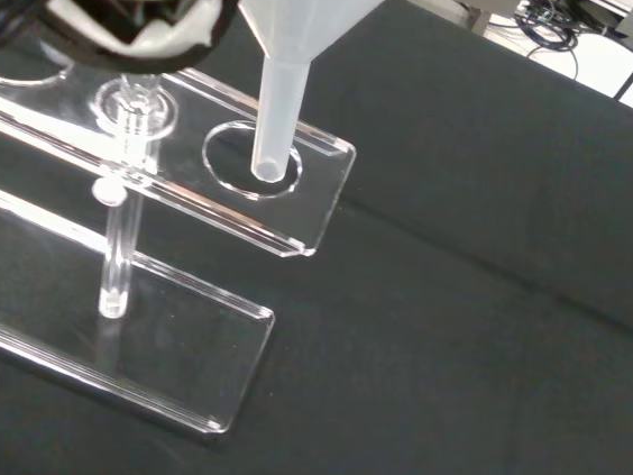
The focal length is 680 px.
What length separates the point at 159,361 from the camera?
44.2 centimetres

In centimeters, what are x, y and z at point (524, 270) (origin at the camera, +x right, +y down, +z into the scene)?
(18.0, 2.8, 59.2)

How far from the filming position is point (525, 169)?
26.63 inches

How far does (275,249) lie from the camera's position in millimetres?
295

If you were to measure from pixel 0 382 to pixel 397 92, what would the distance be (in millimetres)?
450

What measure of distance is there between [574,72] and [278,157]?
6.899 feet

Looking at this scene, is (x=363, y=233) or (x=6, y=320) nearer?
(x=6, y=320)

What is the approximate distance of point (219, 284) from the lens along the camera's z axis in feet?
1.608

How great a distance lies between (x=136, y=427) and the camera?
0.414 m

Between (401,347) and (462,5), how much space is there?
1766mm

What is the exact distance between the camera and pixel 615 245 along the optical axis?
64.8cm

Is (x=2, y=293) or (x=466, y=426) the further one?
(x=466, y=426)

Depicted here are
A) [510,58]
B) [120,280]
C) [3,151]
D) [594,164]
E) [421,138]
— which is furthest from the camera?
[510,58]

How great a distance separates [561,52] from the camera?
86.96 inches

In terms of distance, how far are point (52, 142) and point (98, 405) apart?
18.8 centimetres

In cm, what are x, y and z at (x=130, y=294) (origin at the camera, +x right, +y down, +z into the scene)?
(-12.4, 3.8, 46.4)

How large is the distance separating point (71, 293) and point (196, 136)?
7.65 inches

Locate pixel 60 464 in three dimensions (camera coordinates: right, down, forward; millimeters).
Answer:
(-143, 127, 390)

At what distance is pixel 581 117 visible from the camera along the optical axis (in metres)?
0.761

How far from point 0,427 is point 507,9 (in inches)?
75.32

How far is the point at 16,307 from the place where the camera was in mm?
436

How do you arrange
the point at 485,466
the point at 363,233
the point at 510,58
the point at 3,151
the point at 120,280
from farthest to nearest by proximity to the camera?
the point at 510,58
the point at 363,233
the point at 3,151
the point at 485,466
the point at 120,280

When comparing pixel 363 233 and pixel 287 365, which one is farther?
pixel 363 233
